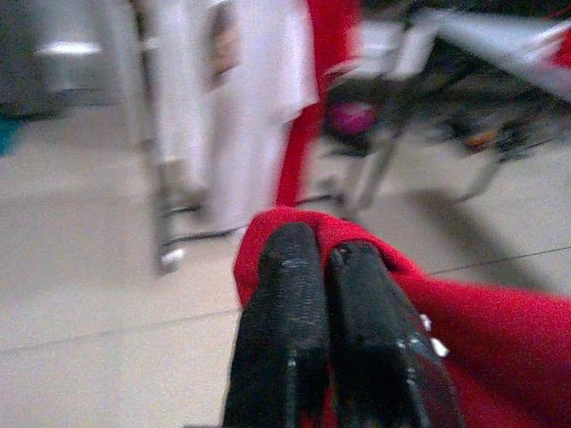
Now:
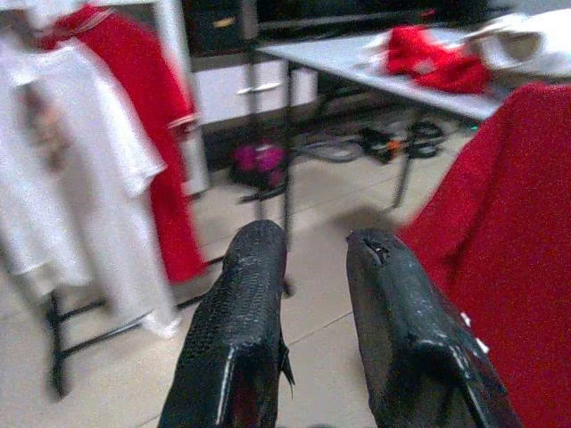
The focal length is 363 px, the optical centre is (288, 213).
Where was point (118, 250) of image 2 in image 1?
[241, 167]
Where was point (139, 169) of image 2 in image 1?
[292, 101]
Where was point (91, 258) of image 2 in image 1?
[214, 168]
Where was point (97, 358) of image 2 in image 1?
[197, 253]
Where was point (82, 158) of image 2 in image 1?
[244, 79]
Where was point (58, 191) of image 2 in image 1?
[215, 103]
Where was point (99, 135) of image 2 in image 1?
[268, 62]
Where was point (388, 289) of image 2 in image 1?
on the gripper
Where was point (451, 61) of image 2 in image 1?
out of view
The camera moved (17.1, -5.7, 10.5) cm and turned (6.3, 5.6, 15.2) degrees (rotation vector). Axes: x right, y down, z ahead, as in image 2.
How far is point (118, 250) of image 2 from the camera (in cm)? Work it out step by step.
Match in image 1: (241, 167)
Lens distortion: small
Corrected for the turn = (241, 167) rotated by (-6.3, -5.6, -15.2) degrees = (200, 225)
Shift in x = 200 − 118 = 82 px
Pixels from centre = 200 − 288 = -88 px
Depth = (focal length × move right − pixels from centre × move ahead) / shift = (363 × 17.1 − (-88) × 10.5) / 82 = (6207.3 − (-924)) / 82 = 7131.3 / 82 = 87.0 cm
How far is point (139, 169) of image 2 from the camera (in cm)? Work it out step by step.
Match in image 1: (292, 101)
Lens distortion: small
Corrected for the turn = (292, 101) rotated by (-6.3, -5.6, -15.2) degrees = (233, 150)
Shift in x = 233 − 139 = 94 px
Pixels from centre = 233 − 288 = -55 px
Depth = (focal length × move right − pixels from centre × move ahead) / shift = (363 × 17.1 − (-55) × 10.5) / 94 = (6207.3 − (-577.5)) / 94 = 6784.8 / 94 = 72.2 cm
